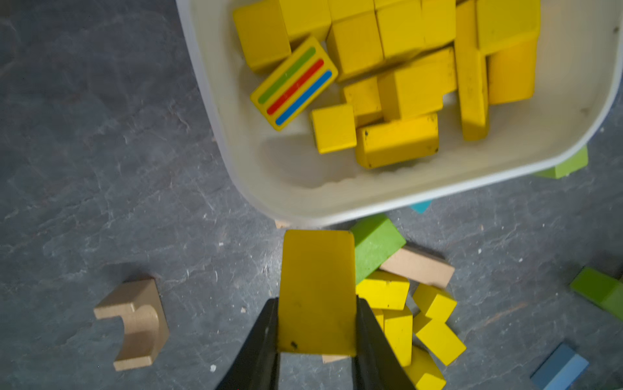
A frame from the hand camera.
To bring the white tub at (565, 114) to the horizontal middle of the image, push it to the left.
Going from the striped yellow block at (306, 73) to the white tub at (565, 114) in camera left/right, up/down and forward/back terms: 178 mm right, 24 mm down and 5 mm forward.
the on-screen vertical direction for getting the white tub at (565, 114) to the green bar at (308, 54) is up
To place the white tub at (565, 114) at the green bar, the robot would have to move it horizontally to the left in the image.
